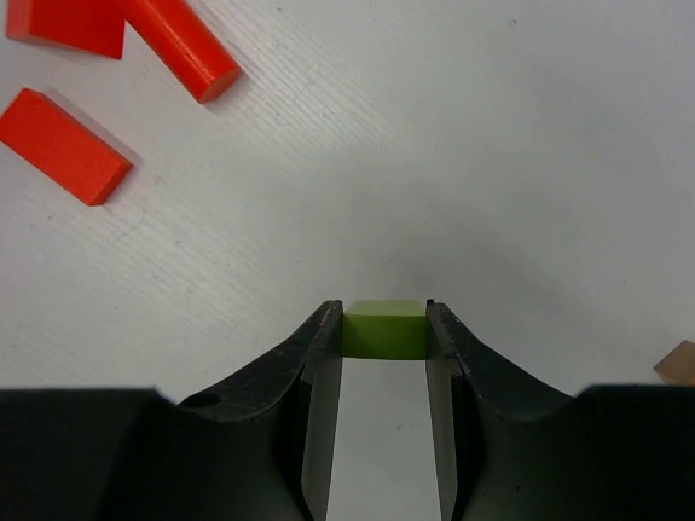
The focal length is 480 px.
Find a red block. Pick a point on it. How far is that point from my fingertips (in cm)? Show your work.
Where the fingertips would meet: pixel (382, 312), depth ≈ 14.9 cm
Red block: pixel (36, 127), depth ≈ 20.9 cm
Ahead = object depth - fingertip depth = 20.9 - 14.9 = 6.0 cm
Right of the fingertips ≈ -15.4 cm
Down from the fingertips ≈ -7.3 cm
Total distance = √(ahead² + right² + down²) = √(6.0² + (-15.4)² + (-7.3)²) = 18.1 cm
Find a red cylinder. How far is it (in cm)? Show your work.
Pixel: (154, 6)
Edge pixels: (156, 52), (198, 17)
Apparent size = √((198 - 156)² + (52 - 17)²) = 55 px
Physical size ≈ 2.4 cm
Distance = focal length · physical size / apparent size = 480 · 2.4 / 55 = 20.9 cm
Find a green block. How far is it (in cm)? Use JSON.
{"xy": [380, 329], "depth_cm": 14.7}
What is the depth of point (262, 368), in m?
0.092
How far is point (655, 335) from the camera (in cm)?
26.8
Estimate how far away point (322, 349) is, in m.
0.101
